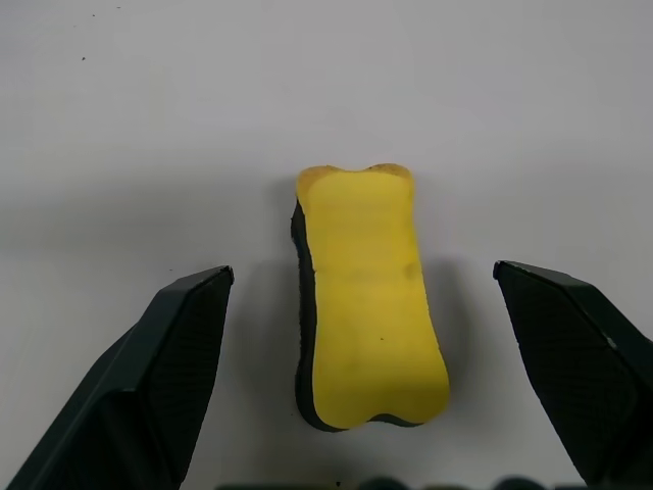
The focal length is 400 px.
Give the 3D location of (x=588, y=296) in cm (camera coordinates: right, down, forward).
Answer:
(4.9, 0.9, 7.3)

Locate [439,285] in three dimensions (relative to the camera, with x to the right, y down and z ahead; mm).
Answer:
(36, 12, 122)

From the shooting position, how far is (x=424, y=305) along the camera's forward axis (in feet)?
0.346

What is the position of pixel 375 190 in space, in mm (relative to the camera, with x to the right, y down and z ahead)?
(15, -15, 113)

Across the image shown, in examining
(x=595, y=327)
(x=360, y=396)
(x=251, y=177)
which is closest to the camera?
(x=595, y=327)

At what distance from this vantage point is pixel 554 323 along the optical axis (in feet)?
0.256

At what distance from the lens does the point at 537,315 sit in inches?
3.33

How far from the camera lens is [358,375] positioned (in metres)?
0.094

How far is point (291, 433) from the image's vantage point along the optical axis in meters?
0.103

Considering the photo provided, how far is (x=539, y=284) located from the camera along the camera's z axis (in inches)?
3.26

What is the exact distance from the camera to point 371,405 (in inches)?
3.66

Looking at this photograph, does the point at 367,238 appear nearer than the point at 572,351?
No

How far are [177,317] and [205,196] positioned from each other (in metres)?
0.067

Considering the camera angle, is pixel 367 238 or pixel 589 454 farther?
pixel 367 238

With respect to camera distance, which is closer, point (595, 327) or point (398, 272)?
point (595, 327)

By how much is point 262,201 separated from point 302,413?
65 millimetres

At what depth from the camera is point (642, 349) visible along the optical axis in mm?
63

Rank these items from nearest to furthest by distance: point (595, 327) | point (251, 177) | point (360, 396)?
1. point (595, 327)
2. point (360, 396)
3. point (251, 177)

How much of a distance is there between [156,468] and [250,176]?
9.0 centimetres

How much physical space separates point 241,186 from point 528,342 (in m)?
0.093

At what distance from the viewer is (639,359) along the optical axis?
0.061m

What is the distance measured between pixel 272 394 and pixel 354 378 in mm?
26
